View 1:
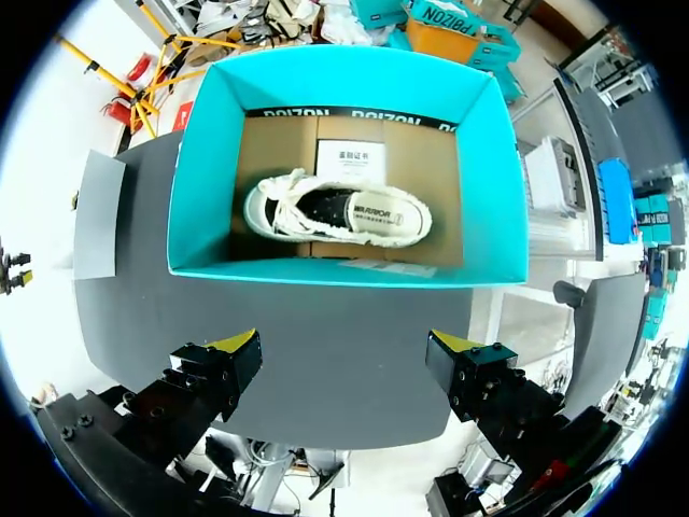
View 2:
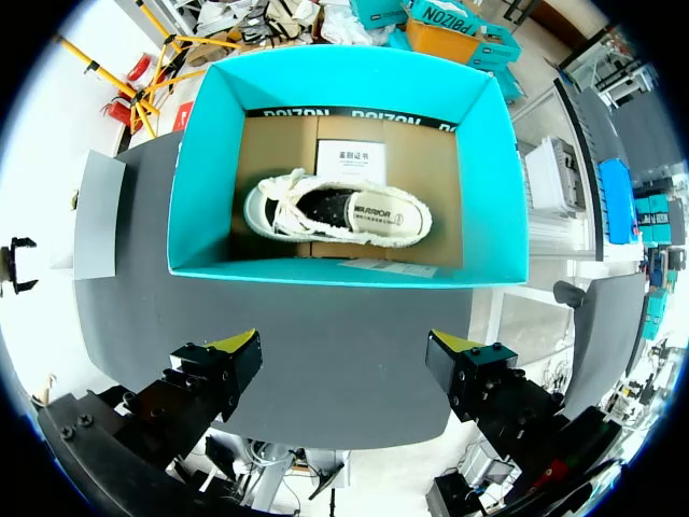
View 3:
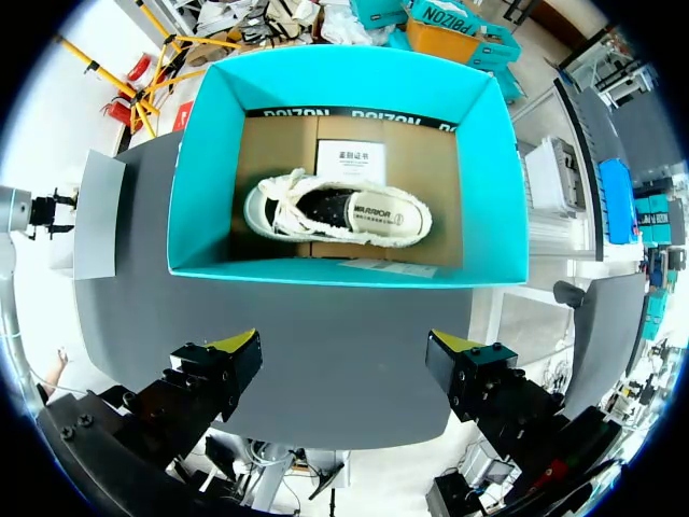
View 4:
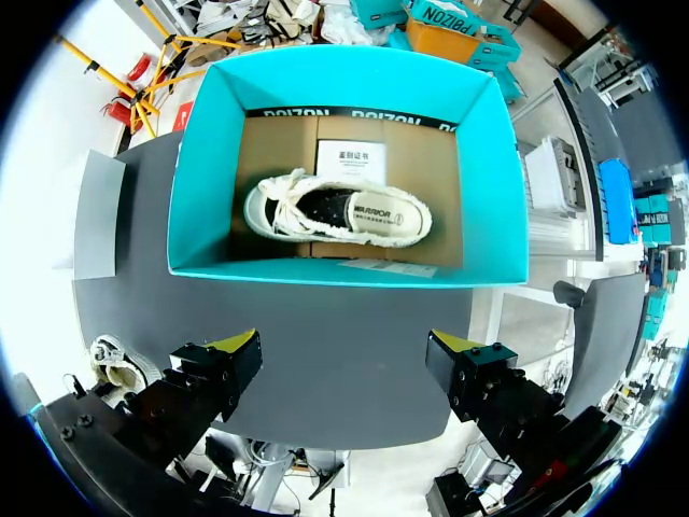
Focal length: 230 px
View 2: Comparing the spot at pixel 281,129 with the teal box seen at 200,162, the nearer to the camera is the teal box seen at 200,162.
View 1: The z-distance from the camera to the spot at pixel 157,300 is 0.35 metres.
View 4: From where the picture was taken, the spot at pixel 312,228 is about 0.25 metres away.
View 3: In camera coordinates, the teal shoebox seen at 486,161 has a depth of 0.27 metres.
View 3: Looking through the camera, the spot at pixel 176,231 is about 0.20 metres away.
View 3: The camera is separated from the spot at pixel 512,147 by 0.20 metres.
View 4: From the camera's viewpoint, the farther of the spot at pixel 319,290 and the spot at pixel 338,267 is the spot at pixel 319,290.
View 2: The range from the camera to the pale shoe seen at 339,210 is 0.26 metres.
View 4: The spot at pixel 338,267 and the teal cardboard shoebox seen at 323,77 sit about 0.27 metres from each other.
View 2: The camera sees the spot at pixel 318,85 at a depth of 0.27 metres.
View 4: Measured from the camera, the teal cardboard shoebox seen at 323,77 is 0.25 metres away.
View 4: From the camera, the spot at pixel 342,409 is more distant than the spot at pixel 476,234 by 0.05 metres.
